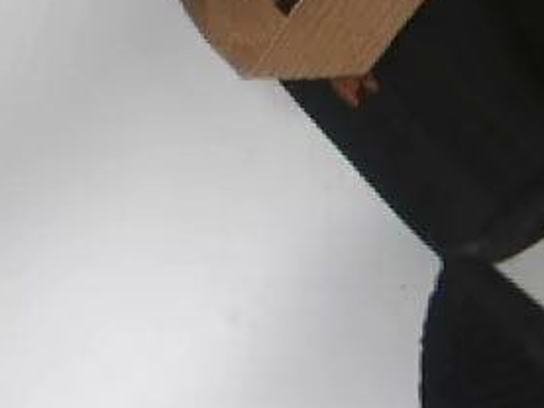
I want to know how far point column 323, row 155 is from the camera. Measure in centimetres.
I'd say 38.4 centimetres.

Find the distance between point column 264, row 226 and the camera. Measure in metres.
Close to 0.383 metres.

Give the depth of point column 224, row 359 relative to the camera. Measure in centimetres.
About 38.0 centimetres from the camera.

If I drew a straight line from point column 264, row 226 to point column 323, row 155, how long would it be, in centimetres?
3.6 centimetres or so.

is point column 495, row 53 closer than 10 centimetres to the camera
no

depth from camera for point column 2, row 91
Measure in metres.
It's 0.404 metres away.

